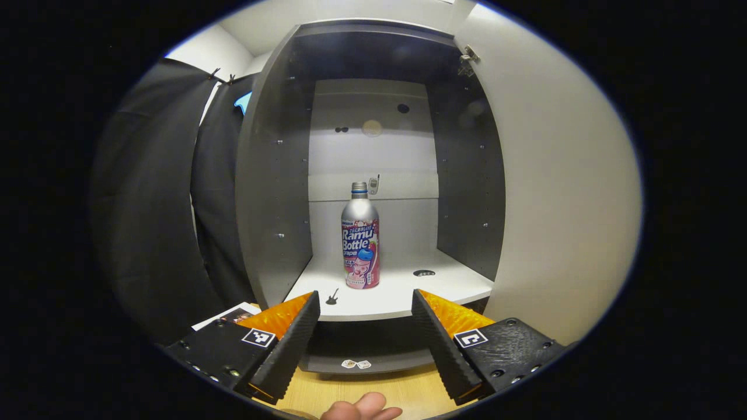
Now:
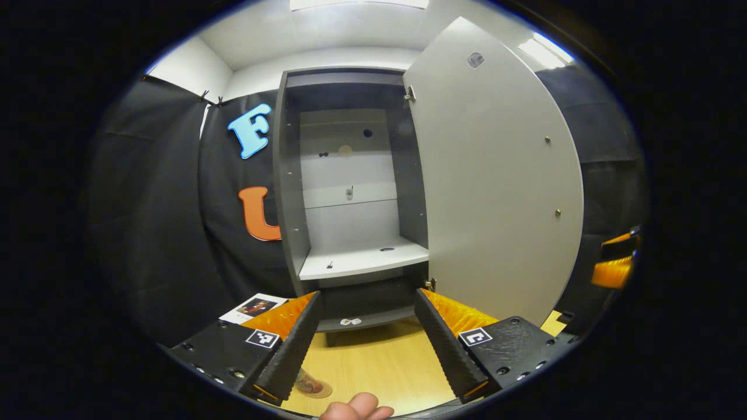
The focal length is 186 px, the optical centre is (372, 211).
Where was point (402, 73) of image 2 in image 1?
[453, 37]
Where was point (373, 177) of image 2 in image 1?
[407, 165]
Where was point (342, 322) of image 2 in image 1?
[344, 363]
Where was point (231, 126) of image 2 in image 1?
[238, 102]
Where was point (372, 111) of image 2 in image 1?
[409, 84]
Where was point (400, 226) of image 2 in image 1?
[441, 239]
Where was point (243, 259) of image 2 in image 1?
[235, 257]
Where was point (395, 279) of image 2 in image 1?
hidden
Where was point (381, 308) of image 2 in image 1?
[401, 350]
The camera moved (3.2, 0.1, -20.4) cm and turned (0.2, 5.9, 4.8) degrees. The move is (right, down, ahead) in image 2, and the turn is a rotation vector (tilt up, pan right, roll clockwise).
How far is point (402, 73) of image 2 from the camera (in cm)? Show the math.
In image 1: (453, 37)
Lens distortion: too large to triangulate
Depth ≈ 41.8 cm
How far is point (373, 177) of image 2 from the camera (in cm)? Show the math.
In image 1: (407, 165)
Lens distortion: too large to triangulate
Depth ≈ 70.1 cm
